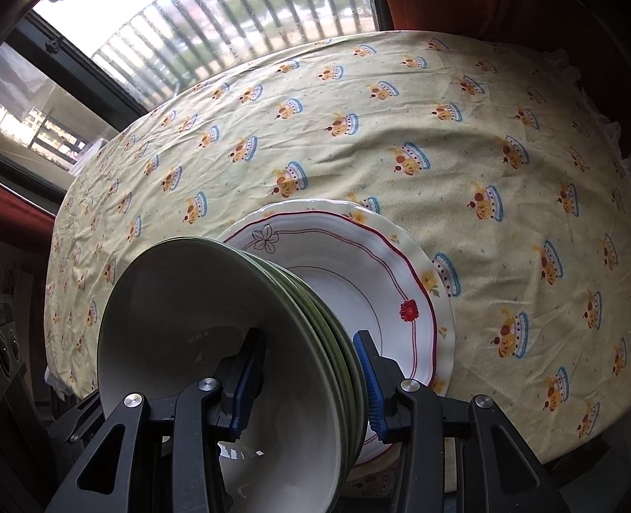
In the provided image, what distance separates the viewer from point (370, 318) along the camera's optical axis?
0.162m

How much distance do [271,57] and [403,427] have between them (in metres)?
0.482

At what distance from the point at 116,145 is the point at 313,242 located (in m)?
0.582

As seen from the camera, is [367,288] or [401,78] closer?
[367,288]

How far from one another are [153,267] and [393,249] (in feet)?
0.431

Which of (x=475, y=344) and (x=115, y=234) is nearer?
(x=475, y=344)

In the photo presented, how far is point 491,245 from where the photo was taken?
176 mm

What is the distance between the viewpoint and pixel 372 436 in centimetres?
12.1

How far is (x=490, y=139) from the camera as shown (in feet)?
0.640

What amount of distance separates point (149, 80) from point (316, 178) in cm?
72.0

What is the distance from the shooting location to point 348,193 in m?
0.222

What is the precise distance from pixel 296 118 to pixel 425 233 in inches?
7.73

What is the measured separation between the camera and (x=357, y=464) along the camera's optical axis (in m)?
0.114

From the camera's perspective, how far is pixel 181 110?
0.363 metres

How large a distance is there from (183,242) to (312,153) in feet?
0.616

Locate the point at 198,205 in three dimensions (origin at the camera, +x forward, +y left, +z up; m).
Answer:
(0.270, 0.134, 0.060)

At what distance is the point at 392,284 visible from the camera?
0.480 ft

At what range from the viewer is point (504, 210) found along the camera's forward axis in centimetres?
17.9

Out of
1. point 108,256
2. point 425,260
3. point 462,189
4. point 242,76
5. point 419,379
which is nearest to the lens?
point 419,379

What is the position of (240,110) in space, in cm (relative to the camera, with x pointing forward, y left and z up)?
(30.4, 10.2, 20.6)

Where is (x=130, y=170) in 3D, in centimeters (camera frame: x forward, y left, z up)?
(35.2, 32.9, 16.1)

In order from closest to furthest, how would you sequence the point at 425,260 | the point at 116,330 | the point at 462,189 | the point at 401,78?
1. the point at 116,330
2. the point at 425,260
3. the point at 462,189
4. the point at 401,78

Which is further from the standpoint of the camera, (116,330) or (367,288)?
(367,288)
